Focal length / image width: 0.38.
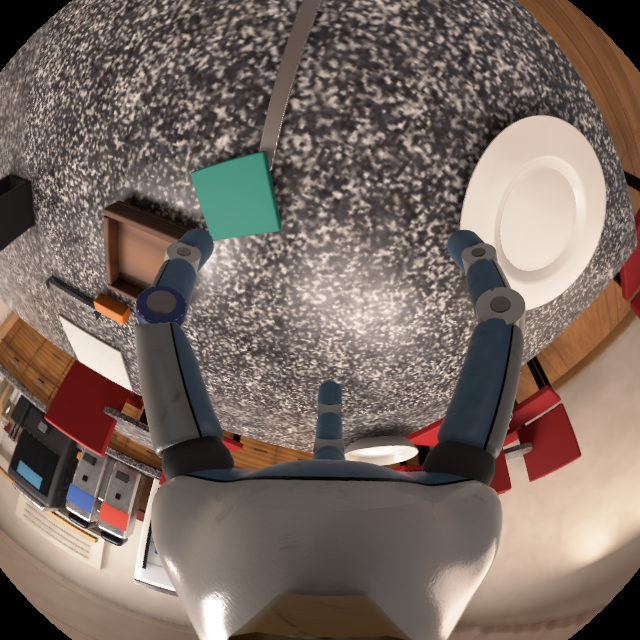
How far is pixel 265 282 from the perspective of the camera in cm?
28.4

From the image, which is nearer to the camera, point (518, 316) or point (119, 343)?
point (518, 316)

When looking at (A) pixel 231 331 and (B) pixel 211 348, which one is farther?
(B) pixel 211 348

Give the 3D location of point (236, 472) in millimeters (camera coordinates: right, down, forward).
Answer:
(-17, 31, 41)

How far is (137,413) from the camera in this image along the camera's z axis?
169.2 centimetres

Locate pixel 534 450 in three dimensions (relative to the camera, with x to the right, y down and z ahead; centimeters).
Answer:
(162.9, 99.1, 114.8)

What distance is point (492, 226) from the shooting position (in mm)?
197

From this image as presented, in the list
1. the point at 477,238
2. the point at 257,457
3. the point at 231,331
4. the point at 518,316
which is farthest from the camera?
the point at 257,457

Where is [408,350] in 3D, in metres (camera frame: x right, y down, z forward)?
(0.135, 0.047, 0.355)

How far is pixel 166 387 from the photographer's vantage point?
5.1cm

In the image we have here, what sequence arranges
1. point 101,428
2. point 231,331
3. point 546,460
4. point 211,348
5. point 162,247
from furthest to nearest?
point 546,460
point 101,428
point 211,348
point 231,331
point 162,247

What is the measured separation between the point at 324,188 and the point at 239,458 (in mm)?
2382

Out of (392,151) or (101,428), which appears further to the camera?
(101,428)

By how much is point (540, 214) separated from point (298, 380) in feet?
1.46

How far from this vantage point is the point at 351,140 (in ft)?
0.57

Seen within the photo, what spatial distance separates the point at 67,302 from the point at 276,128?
0.55 metres

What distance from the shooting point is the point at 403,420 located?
53.2 cm

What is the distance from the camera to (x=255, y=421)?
0.57m

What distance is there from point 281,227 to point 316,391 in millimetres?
317

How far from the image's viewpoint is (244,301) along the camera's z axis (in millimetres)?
305

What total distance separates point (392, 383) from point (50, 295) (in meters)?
0.78

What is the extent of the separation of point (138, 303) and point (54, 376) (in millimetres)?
2875

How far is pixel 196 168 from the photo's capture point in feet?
0.62
